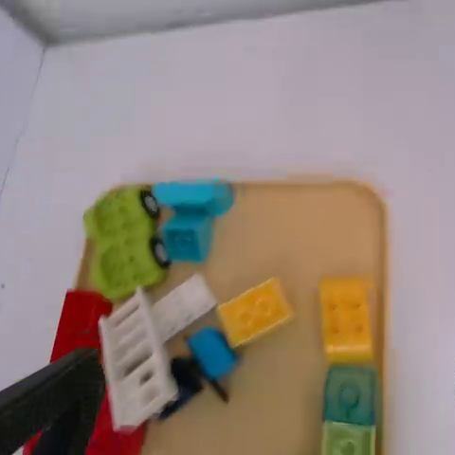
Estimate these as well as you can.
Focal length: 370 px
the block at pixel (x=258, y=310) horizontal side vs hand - Left
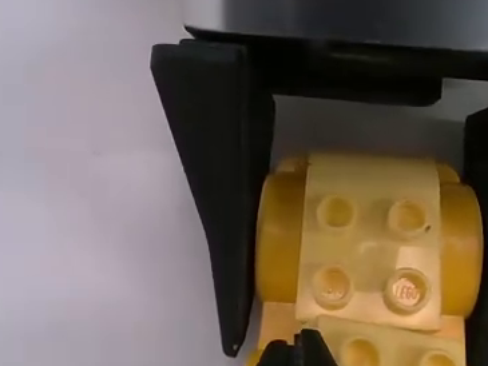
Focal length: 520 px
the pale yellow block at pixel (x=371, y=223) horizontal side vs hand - Right
